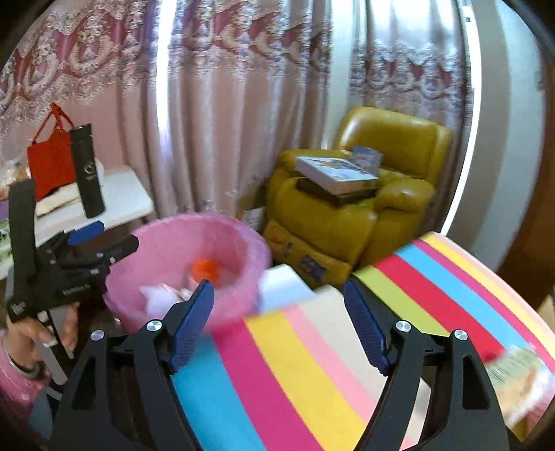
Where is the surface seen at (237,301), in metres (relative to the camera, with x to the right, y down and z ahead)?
(-0.046, 0.079, 0.221)

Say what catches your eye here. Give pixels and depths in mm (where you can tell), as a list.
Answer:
- bin [239, 243]: 338 mm
- blurred packet [520, 378]
- red bag [49, 163]
- striped cloth [312, 364]: 193 mm

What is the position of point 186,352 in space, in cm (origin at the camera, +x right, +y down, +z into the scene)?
(-3.9, 5.1, 7.2)

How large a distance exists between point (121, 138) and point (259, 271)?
1019mm

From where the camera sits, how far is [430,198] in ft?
3.06

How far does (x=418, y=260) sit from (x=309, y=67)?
145.4 cm

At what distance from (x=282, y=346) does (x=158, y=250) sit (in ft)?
0.96

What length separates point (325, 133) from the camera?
152.7cm

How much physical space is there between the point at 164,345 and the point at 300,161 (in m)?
1.10

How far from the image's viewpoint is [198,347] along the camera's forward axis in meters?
0.20

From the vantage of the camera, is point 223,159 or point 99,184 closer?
point 99,184

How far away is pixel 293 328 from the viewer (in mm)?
235

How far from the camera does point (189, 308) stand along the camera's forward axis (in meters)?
0.08

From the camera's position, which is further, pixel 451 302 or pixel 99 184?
pixel 99 184

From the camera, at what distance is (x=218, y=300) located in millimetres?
220

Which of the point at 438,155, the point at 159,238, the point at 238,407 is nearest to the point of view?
the point at 238,407

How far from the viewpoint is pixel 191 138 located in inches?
35.72

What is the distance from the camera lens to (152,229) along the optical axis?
0.34 m
